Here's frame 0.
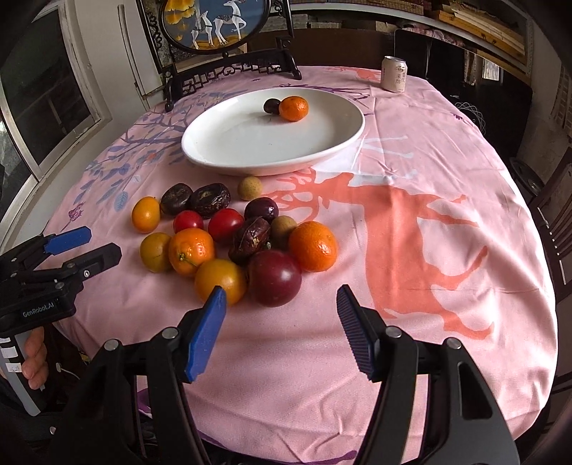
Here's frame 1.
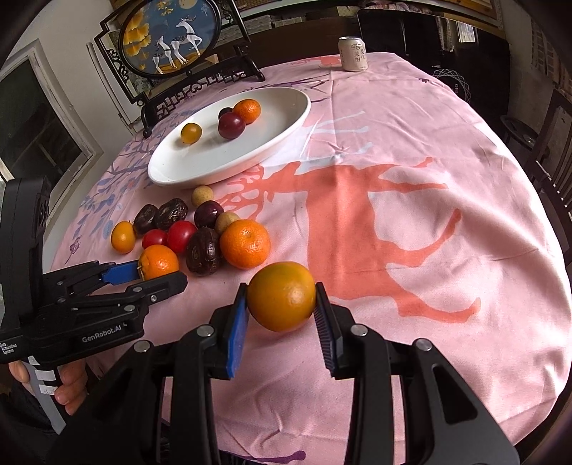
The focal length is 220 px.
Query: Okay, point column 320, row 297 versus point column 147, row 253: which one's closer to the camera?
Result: point column 320, row 297
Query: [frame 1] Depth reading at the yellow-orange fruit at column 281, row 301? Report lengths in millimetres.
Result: 99
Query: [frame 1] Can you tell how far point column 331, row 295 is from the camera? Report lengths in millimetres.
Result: 141
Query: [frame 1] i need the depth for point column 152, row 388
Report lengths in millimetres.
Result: 47
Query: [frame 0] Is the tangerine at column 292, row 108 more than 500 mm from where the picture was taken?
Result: no
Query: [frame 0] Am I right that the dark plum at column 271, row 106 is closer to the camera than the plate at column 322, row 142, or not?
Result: no
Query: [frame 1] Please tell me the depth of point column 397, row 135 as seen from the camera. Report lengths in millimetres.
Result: 217
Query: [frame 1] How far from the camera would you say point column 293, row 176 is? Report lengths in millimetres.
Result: 221
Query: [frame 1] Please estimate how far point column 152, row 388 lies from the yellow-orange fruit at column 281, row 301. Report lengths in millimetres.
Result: 68
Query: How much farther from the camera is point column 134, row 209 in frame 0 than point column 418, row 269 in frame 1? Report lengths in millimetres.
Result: 67
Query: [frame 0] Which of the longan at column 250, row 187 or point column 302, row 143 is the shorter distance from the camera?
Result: longan at column 250, row 187
